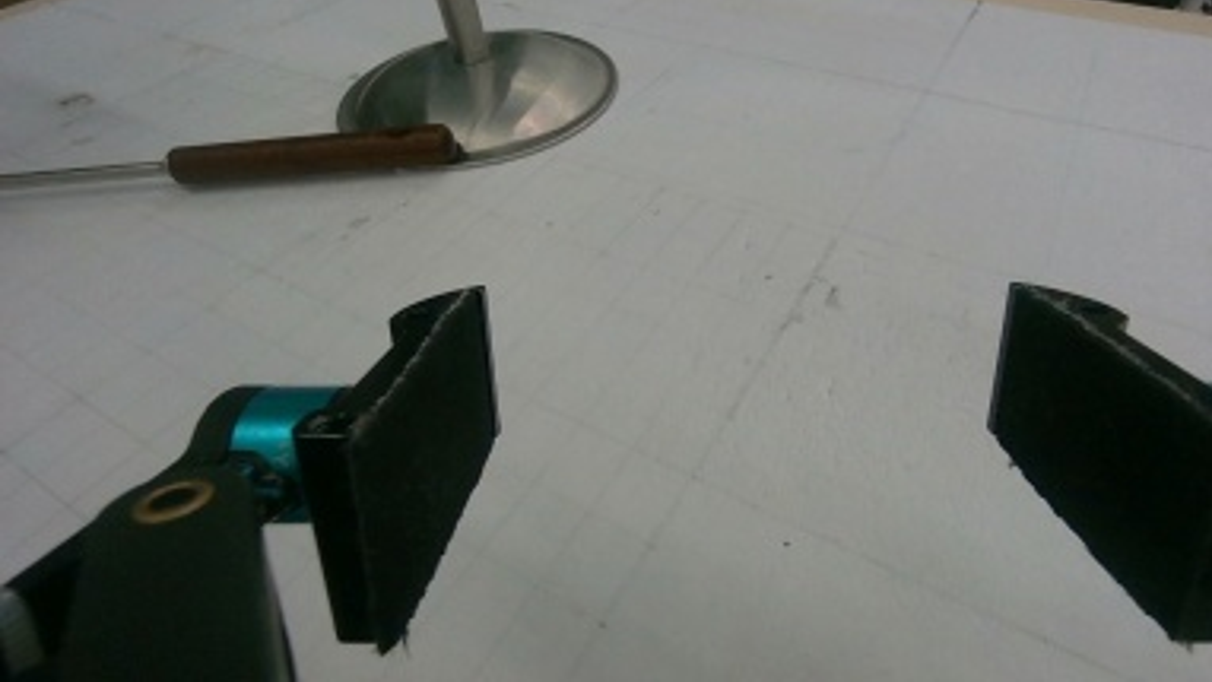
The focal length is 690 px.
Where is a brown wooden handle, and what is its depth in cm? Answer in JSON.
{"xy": [417, 147], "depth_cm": 30.9}
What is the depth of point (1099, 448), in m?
0.079
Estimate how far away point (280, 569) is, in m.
0.184
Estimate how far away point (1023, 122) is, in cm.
32.7
